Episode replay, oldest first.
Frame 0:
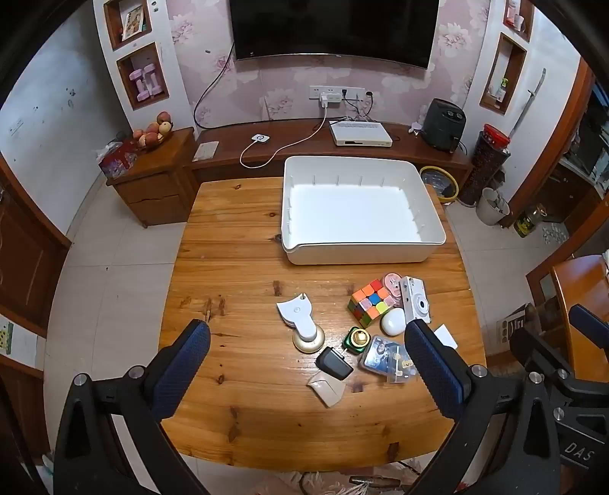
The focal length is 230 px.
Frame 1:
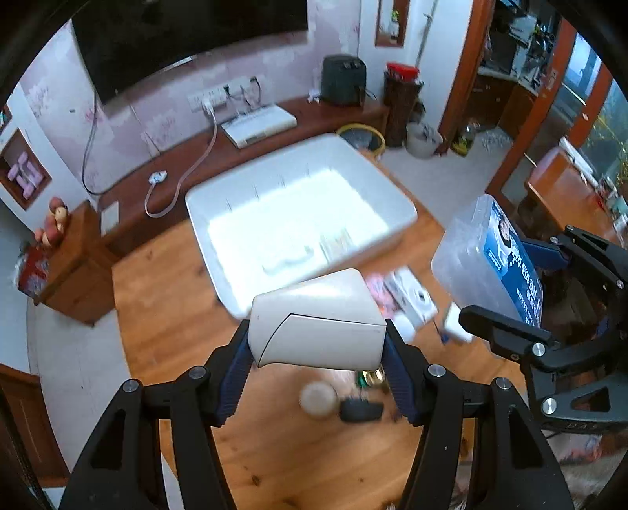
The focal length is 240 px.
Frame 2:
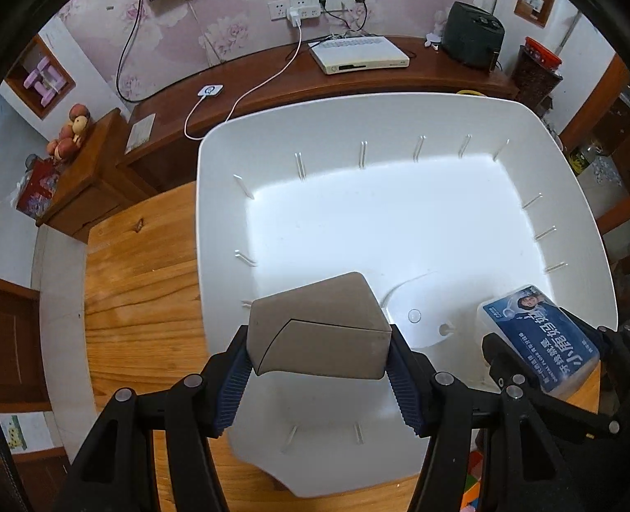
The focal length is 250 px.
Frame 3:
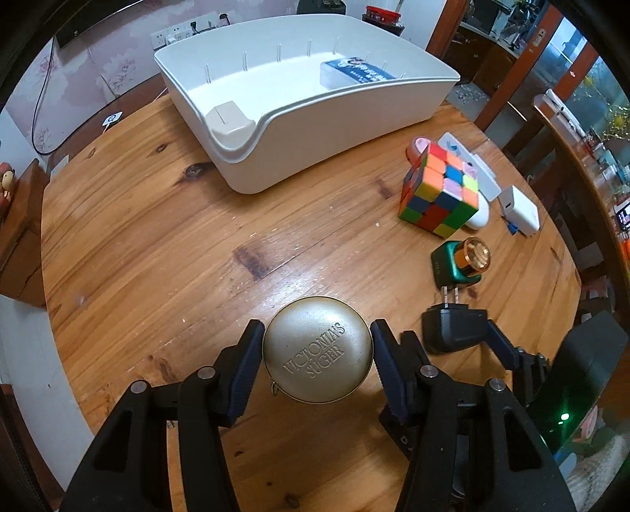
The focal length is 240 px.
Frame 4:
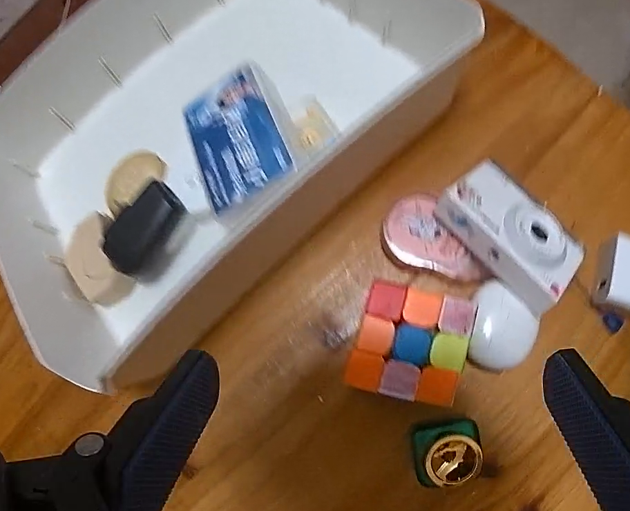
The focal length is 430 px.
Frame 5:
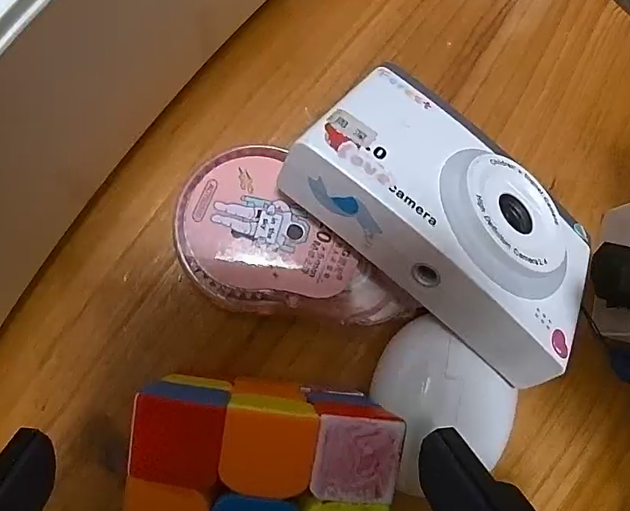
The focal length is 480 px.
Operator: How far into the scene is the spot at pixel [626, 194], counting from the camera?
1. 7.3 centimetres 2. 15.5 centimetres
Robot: 2
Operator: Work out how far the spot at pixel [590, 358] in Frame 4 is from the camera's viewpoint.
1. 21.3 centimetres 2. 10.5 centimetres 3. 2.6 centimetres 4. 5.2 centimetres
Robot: 1
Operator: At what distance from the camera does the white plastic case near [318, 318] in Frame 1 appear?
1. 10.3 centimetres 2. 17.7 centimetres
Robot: 1
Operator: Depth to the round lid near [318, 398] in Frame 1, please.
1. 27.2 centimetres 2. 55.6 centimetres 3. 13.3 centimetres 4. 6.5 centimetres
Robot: 1
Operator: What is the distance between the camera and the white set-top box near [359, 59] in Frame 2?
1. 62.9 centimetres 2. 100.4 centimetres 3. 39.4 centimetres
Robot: 1
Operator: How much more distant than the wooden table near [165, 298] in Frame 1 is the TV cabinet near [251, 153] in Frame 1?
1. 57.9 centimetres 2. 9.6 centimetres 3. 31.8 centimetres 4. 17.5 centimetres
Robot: 1
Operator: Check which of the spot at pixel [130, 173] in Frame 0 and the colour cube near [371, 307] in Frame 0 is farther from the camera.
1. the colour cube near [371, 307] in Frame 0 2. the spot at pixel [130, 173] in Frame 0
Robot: 2
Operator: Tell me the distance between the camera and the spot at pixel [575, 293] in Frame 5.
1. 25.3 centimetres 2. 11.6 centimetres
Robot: 2
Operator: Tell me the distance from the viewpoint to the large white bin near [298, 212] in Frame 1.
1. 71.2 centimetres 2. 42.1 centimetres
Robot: 2
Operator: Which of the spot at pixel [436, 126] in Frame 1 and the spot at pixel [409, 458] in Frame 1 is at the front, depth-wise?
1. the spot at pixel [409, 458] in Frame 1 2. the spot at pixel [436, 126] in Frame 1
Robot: 1
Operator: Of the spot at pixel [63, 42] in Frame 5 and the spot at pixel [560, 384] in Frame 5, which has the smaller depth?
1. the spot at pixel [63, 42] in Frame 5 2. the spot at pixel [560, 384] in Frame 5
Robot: 1
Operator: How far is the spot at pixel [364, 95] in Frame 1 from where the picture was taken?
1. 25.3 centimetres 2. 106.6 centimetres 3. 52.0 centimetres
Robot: 2
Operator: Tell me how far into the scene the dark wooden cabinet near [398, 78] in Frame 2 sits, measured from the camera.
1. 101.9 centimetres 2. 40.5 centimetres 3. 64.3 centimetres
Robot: 3
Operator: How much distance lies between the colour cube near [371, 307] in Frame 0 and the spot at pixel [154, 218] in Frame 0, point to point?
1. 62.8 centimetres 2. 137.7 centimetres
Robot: 2
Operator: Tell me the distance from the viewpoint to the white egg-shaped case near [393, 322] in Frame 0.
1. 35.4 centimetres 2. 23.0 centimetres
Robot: 1
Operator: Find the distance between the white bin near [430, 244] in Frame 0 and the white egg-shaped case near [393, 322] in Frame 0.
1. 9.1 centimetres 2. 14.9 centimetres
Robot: 2
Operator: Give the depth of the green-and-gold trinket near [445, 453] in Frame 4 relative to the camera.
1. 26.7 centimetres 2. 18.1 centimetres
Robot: 2
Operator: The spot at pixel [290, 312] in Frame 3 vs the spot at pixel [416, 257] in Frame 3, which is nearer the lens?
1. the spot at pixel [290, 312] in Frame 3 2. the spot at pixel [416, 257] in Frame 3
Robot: 1
